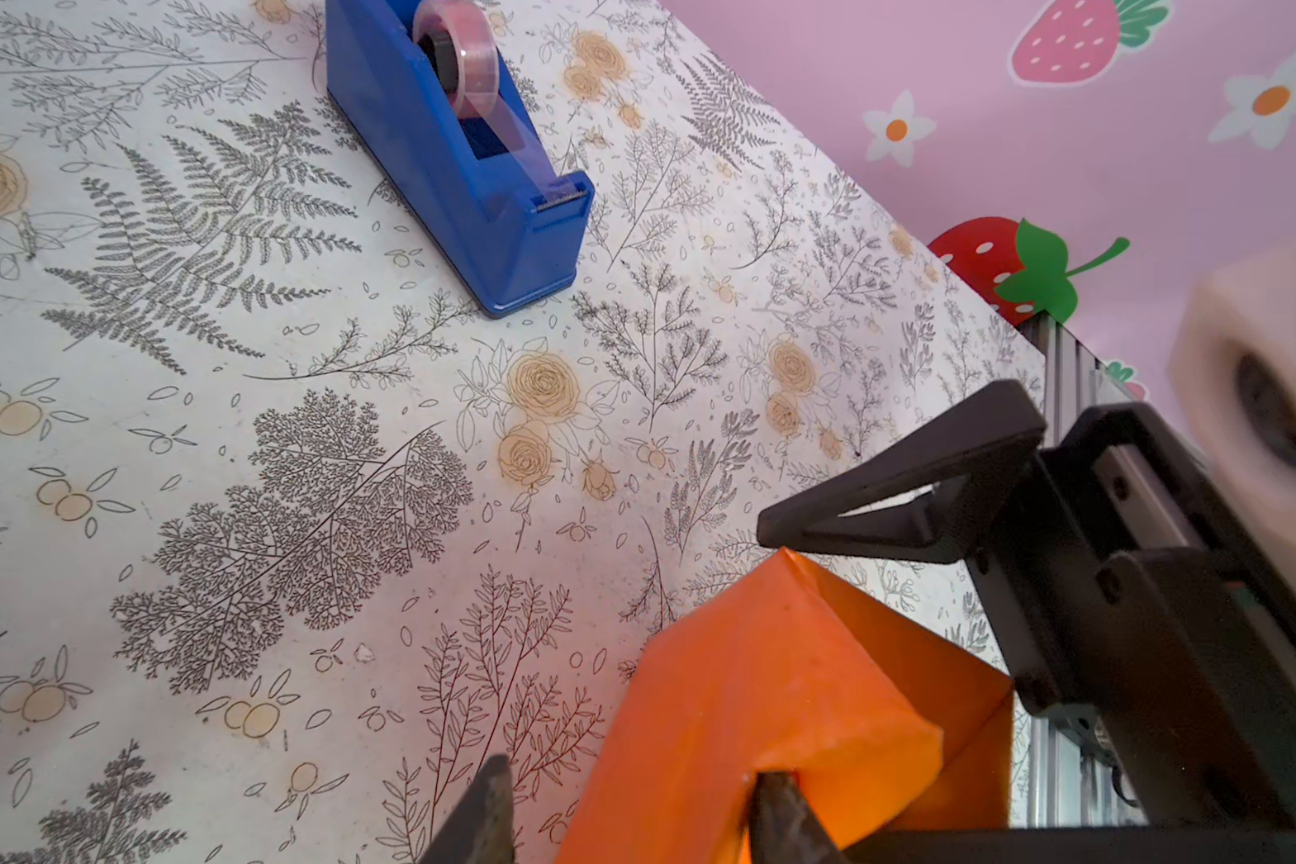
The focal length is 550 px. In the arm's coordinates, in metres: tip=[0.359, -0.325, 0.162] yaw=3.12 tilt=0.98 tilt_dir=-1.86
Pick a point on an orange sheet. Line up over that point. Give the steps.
Orange sheet: pixel (859, 699)
Where the gripper would land: (486, 774)
Gap right in the image ~ 0.042 m
Gap up in the image ~ 0.013 m
Image right, in the arm's axes = (cos(yaw), sin(yaw)) = (cos(3.12), sin(3.12)) = (-1.000, 0.022)
Image up, in the arm's axes = (-sin(yaw), cos(yaw)) = (-0.022, -1.000)
Move = gap right * image right + gap up * image up = 0.042 * (-1.000, 0.022) + 0.013 * (-0.022, -1.000) = (-0.042, -0.012) m
Target = tip + move = (0.359, -0.325) + (-0.042, -0.012) = (0.317, -0.337) m
Length of the move = sqrt((-0.042)**2 + (-0.012)**2) = 0.044 m
Already lined up (within 0.02 m)? 0.044 >= 0.02, so no
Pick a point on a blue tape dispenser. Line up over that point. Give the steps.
Blue tape dispenser: pixel (419, 76)
Where the gripper would land: (486, 774)
Gap right in the image ~ -0.071 m
Gap up in the image ~ 0.262 m
Image right, in the arm's axes = (cos(yaw), sin(yaw)) = (cos(3.12), sin(3.12)) = (-1.000, 0.022)
Image up, in the arm's axes = (-sin(yaw), cos(yaw)) = (-0.022, -1.000)
Move = gap right * image right + gap up * image up = -0.071 * (-1.000, 0.022) + 0.262 * (-0.022, -1.000) = (0.065, -0.264) m
Target = tip + move = (0.359, -0.325) + (0.065, -0.264) = (0.424, -0.589) m
Length of the move = sqrt(0.065**2 + (-0.264)**2) = 0.272 m
Already lined up (within 0.02 m)? 0.272 >= 0.02, so no
